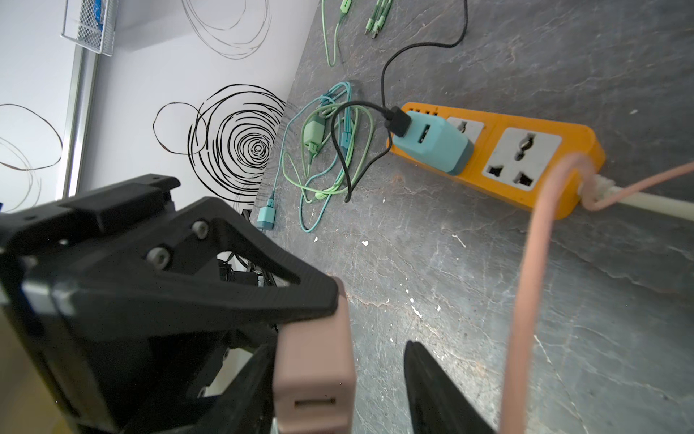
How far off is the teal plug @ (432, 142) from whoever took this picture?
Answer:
16.1 centimetres
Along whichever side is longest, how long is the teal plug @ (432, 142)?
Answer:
5.0 centimetres
